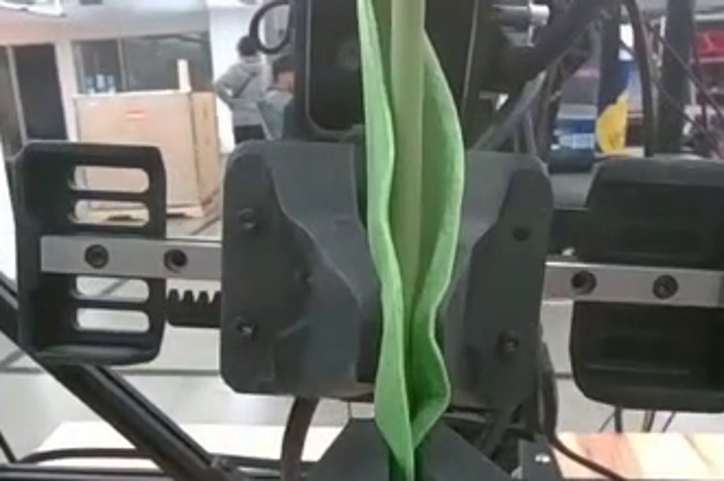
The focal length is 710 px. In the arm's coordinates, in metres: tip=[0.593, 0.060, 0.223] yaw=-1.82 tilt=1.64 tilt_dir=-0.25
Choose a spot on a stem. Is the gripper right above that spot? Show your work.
Stem: pixel (412, 33)
Going straight down, the gripper lands at: (391, 439)
Offset right in the picture ≈ 0.001 m
Offset up in the picture ≈ 0.007 m
Picture right, in the arm's axes = (cos(yaw), sin(yaw)) = (cos(-1.82), sin(-1.82)) = (-0.247, -0.969)
Picture up, in the arm's axes = (-sin(yaw), cos(yaw)) = (0.969, -0.247)
Move = offset right × picture right + offset up × picture up = 0.001 × (-0.247, -0.969) + 0.007 × (0.969, -0.247) = (0.007, -0.003) m
Target = tip + move = (0.593, 0.060) + (0.007, -0.003) = (0.600, 0.057) m
Distance to move = √(0.007² + (-0.003)²) = 0.008 m
Lined up (within 0.02 m)? 0.008 < 0.02, so yes
